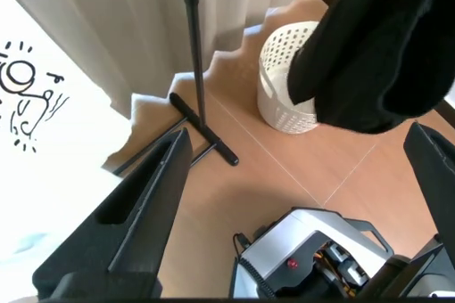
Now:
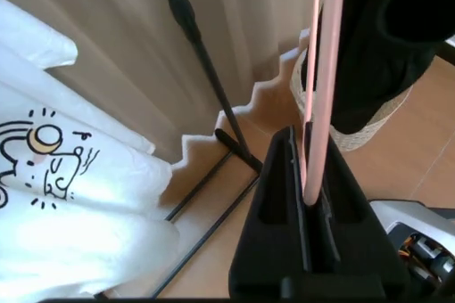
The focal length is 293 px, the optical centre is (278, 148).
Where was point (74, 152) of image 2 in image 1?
[43, 96]
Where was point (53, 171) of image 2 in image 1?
[20, 113]
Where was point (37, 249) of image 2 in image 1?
[16, 192]
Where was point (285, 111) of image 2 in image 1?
[242, 85]
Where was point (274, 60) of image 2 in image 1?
[239, 32]
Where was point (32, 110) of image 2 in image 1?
[9, 42]
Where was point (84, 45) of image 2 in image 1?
out of view
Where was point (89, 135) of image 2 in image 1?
[62, 79]
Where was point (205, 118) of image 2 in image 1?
[162, 79]
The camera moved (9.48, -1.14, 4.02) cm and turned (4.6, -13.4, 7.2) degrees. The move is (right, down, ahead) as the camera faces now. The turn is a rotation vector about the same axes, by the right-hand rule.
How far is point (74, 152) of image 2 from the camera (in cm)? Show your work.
In image 1: (43, 96)
Lens distortion: small
Without the rotation = (43, 96) rotated by (-4.6, 13.4, -7.2) degrees = (138, 147)
Shift in x = 138 - 74 = 64 px
Pixels from centre = 138 - 278 = -140 px
Depth = (focal length * move right - pixels from centre * move ahead) / shift = (293 * 9.48 - (-140) * 4.02) / 64 = (2777.64 - (-562.8)) / 64 = 3340.44 / 64 = 52.2 cm
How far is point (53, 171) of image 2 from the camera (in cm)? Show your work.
In image 1: (20, 113)
Lens distortion: small
Without the rotation = (20, 113) rotated by (-4.6, 13.4, -7.2) degrees = (122, 164)
Shift in x = 122 - 53 = 69 px
Pixels from centre = 122 - 278 = -156 px
Depth = (focal length * move right - pixels from centre * move ahead) / shift = (293 * 9.48 - (-156) * 4.02) / 69 = (2777.64 - (-627.12)) / 69 = 3404.76 / 69 = 49.3 cm
